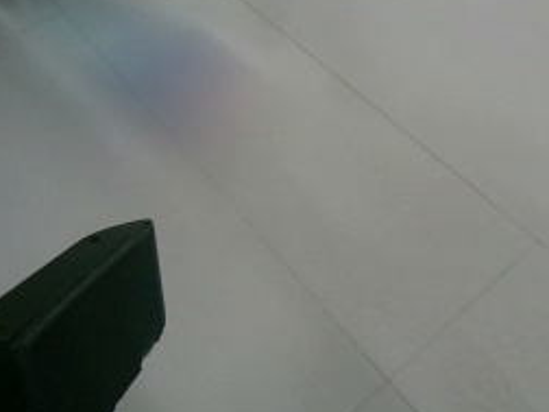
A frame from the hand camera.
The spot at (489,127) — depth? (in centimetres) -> Around 23.3 centimetres.
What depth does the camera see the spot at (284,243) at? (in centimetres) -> Around 21.9 centimetres.
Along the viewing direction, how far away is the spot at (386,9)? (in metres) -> Around 0.290 metres.
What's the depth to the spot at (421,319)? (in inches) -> Around 7.5 inches.
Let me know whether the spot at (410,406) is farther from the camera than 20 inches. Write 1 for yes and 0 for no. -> 0
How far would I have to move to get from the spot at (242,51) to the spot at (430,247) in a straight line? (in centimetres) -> Around 16.4 centimetres.
